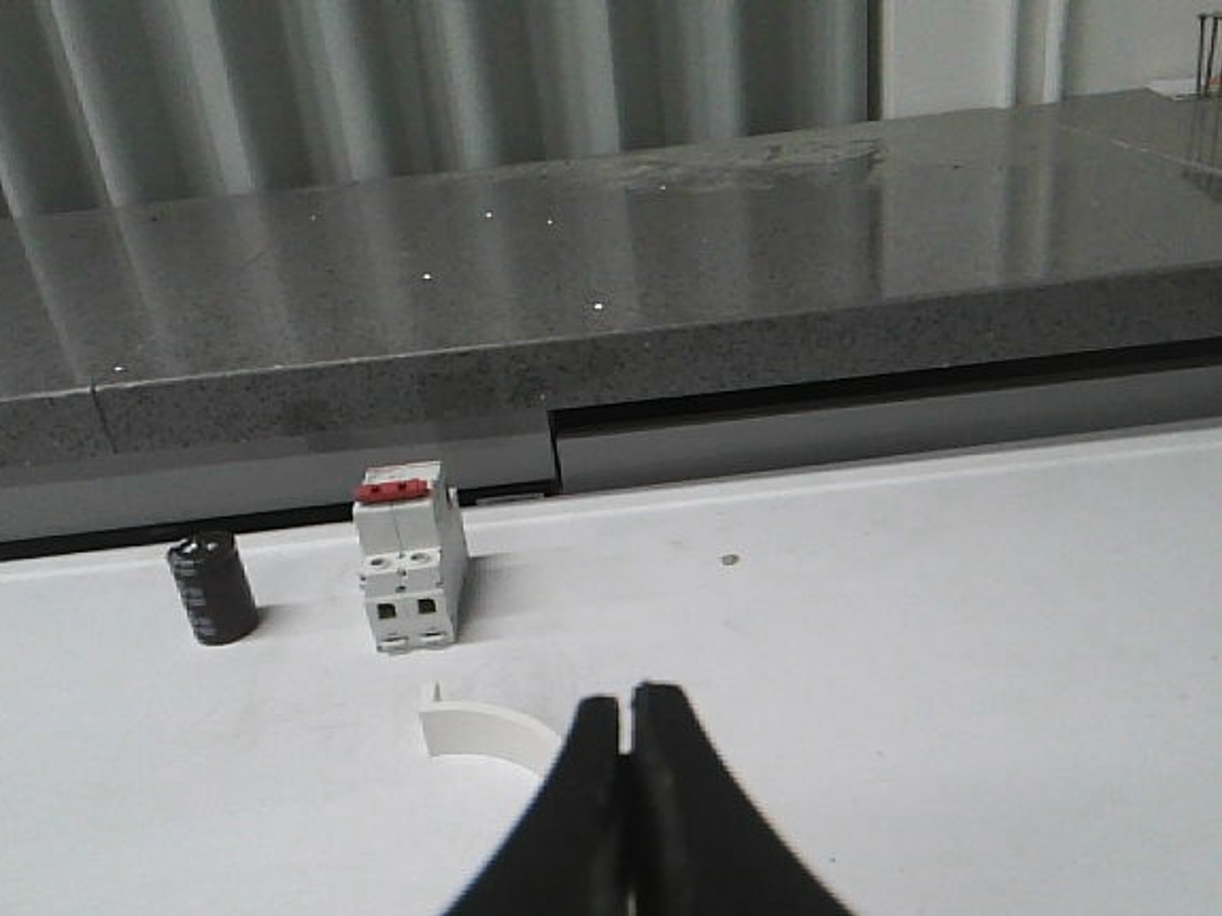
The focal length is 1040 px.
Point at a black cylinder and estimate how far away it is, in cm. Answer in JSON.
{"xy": [202, 562], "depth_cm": 47.6}
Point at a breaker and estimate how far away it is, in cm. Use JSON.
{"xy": [406, 511], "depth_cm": 45.6}
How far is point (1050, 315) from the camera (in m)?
0.544
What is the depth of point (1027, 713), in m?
0.390
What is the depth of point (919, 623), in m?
0.448
